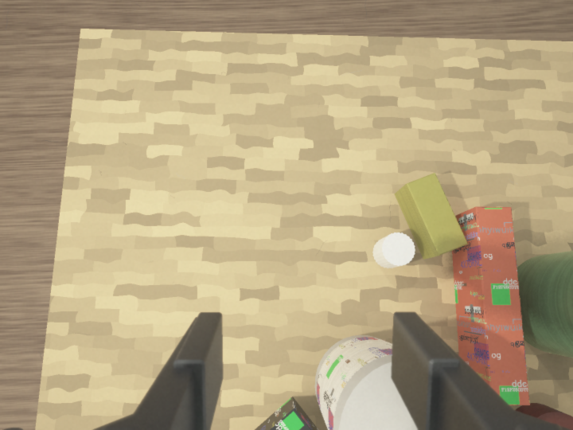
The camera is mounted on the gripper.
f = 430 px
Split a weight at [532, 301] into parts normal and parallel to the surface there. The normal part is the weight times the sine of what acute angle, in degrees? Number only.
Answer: 0
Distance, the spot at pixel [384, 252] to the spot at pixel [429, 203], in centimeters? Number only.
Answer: 4
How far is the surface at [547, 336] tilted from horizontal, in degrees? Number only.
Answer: 90
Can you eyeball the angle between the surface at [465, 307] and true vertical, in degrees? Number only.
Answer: 0
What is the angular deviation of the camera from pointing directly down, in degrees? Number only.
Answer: 11
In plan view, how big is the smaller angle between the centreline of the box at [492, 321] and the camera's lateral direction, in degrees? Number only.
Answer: 90
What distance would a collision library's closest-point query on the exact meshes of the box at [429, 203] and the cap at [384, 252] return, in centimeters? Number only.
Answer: 1
